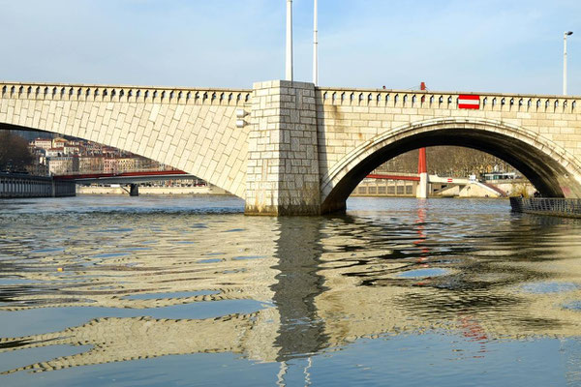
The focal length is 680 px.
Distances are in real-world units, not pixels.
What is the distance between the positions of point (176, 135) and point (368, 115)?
400 inches

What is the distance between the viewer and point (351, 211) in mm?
44938

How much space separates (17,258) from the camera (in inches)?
539

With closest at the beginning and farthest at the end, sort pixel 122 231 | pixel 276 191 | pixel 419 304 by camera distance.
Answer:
1. pixel 419 304
2. pixel 122 231
3. pixel 276 191

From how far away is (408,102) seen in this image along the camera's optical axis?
117 ft

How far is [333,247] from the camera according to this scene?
54.9 ft

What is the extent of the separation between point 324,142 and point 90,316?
2825 centimetres

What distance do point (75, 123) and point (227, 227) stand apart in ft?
50.4

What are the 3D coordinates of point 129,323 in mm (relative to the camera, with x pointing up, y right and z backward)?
(-1392, -1723, -7230)

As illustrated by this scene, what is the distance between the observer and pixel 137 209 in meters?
51.2

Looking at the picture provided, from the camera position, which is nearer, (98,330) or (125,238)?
(98,330)

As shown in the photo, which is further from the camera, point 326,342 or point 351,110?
point 351,110

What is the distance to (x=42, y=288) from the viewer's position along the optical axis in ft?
31.5

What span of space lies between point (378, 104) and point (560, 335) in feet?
96.6

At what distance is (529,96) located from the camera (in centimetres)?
3591

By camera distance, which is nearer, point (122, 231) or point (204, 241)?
point (204, 241)

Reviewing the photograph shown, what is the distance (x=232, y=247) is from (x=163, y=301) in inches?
314

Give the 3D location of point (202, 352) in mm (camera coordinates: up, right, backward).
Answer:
(-1429, -786, -6066)

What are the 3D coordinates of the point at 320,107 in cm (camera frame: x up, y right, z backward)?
(447, 154, -3528)

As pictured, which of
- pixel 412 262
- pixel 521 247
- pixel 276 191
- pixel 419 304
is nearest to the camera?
pixel 419 304

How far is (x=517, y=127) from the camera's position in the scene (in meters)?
35.6

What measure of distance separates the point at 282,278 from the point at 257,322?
3.59 m

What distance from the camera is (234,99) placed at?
116 feet
